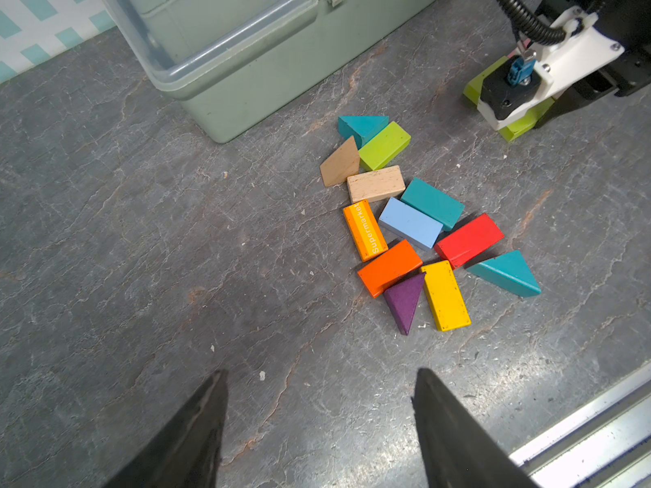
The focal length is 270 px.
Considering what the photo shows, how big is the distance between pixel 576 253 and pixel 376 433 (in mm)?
258

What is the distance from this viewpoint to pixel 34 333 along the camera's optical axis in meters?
0.304

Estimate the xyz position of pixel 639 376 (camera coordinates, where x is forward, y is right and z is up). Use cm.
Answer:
(25.2, 27.8, -11.0)

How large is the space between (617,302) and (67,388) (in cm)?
55.9

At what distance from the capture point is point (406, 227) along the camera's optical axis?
11.31 inches

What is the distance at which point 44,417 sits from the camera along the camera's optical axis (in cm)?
28.0

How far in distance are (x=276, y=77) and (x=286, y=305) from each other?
23.7 cm

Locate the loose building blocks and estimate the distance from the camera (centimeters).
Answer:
(410, 223), 28.8 centimeters

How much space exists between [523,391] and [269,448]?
0.237 metres

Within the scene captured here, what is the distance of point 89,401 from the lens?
280 millimetres

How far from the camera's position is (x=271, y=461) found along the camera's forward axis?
0.255m

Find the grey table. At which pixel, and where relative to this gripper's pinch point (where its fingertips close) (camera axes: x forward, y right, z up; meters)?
(93, 211), offset (0.242, -0.295, 0.087)

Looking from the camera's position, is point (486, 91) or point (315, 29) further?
point (315, 29)

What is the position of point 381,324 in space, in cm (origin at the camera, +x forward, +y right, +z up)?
(27.8, 5.5, -7.5)

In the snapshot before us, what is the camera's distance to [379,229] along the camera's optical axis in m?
0.290

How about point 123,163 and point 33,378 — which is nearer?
point 33,378

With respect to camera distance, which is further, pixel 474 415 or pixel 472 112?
pixel 472 112

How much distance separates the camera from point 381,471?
0.810 ft

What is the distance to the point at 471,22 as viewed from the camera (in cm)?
37.0
